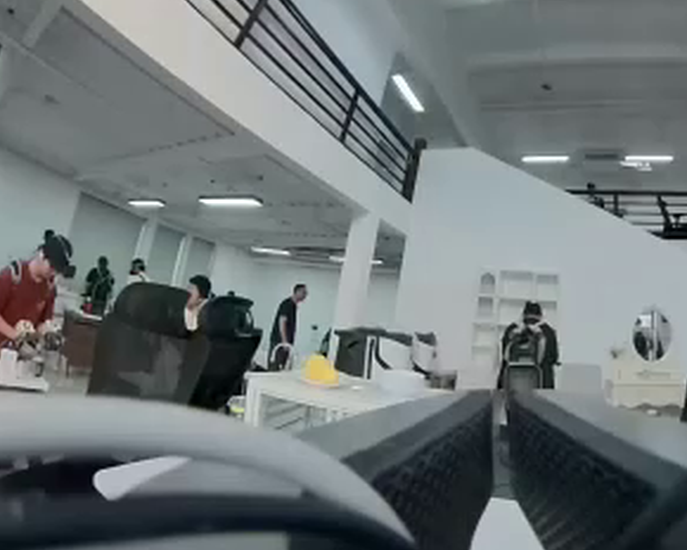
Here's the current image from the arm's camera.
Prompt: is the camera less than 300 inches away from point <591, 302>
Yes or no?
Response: yes

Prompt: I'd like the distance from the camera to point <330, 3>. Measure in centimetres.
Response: approx. 345.0 centimetres

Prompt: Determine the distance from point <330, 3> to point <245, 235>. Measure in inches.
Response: approx. 154.6 inches

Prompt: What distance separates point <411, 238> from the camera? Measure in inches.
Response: approx. 188.6 inches

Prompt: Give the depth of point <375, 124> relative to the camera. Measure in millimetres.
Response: approx. 4493 millimetres

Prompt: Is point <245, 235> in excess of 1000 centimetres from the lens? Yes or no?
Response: no

